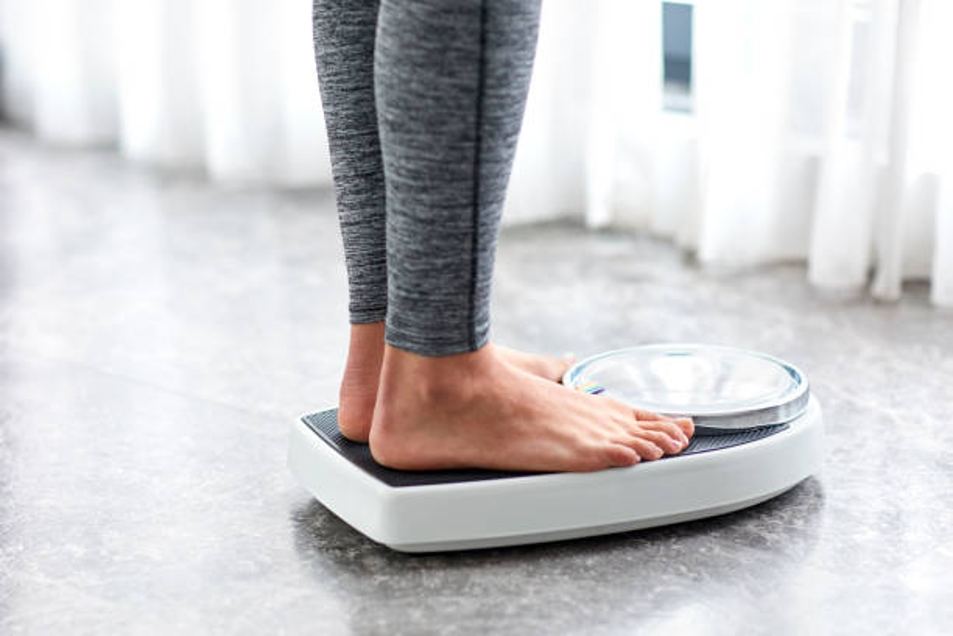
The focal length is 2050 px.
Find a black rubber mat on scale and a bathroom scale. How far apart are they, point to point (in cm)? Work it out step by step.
Black rubber mat on scale: at (432, 479), depth ≈ 146.2 cm
Bathroom scale: at (587, 504), depth ≈ 147.2 cm
Difference across the image ≈ 11.3 cm
Depth difference = 147.2 - 146.2 = 1.0 cm
Total distance = sqrt(difference across the image^2 + depth difference^2) = sqrt(11.3^2 + 1.0^2) = 11.3 cm
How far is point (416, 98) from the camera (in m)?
1.381
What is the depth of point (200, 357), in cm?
189.0
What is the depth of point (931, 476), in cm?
161.3
